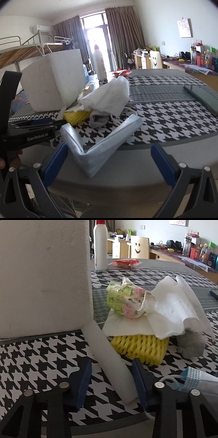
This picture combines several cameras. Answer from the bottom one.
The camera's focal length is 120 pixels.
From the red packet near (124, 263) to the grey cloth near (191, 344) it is 32.2 cm.
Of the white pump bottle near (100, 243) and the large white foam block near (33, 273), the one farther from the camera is the white pump bottle.
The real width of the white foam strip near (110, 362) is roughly 2.1 cm.
